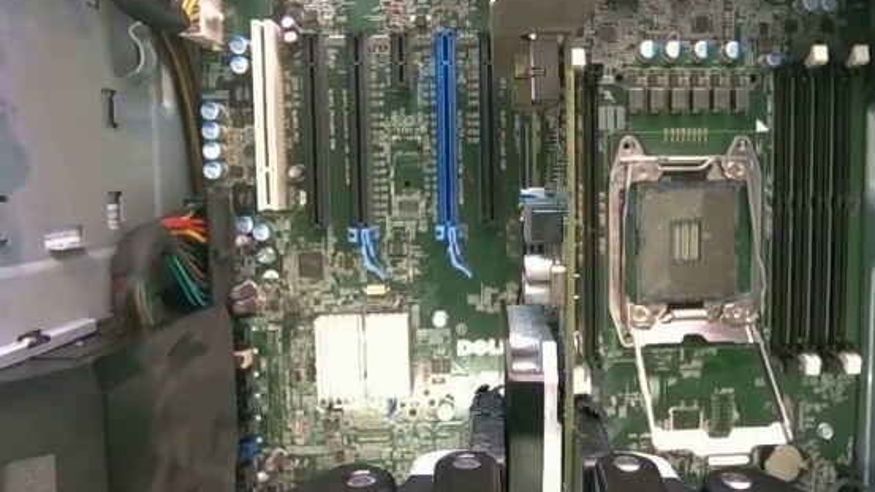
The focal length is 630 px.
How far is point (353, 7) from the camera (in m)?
0.29
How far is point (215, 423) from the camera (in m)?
0.26
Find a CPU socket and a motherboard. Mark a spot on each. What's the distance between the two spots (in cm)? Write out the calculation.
CPU socket: at (682, 233), depth ≈ 30.5 cm
Motherboard: at (396, 312), depth ≈ 30.2 cm
Difference in the image plane ≈ 14.5 cm
Depth difference = 30.5 − 30.2 = 0.3 cm
Total distance = √(difference in the image plane² + depth difference²) = √(14.5² + 0.3²) = 14.5 cm
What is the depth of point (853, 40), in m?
0.30
